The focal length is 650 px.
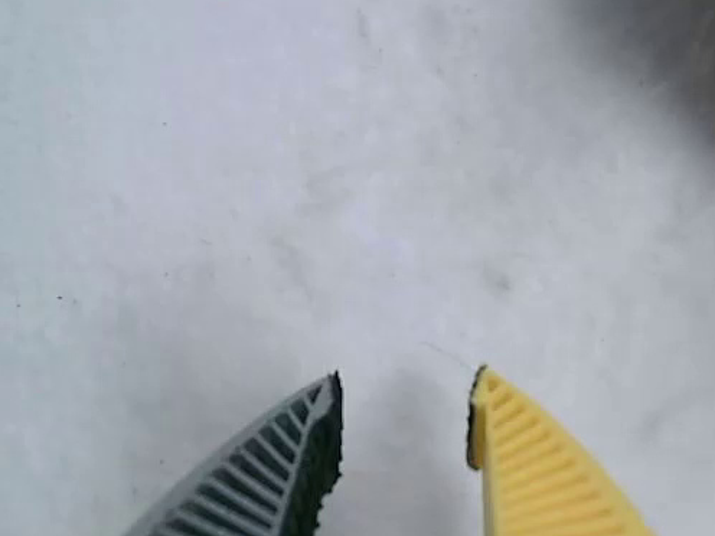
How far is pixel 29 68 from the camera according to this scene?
0.293 meters

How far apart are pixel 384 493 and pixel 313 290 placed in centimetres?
6.7

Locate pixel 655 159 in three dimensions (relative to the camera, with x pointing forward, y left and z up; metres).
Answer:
(0.174, -0.080, 0.029)

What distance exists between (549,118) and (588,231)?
0.118 ft

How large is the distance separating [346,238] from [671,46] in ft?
0.354

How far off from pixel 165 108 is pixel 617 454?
198mm

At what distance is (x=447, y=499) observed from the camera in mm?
174

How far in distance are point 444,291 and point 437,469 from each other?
5.0cm

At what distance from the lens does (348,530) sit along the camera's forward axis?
184 mm

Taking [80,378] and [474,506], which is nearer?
[474,506]

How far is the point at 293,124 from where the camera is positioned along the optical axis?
225 millimetres

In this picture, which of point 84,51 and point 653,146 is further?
point 84,51

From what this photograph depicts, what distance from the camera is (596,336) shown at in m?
0.169

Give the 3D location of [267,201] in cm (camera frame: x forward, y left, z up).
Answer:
(22.5, 3.1, 2.3)

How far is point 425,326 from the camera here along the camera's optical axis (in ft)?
0.619

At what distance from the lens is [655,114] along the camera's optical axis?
0.176 meters

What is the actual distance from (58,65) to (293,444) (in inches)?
9.42

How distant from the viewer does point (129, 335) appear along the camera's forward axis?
236mm

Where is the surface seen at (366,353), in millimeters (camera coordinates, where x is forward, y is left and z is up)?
(196, -3, -26)

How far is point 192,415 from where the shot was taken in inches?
8.54

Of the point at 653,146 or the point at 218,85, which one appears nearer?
the point at 653,146
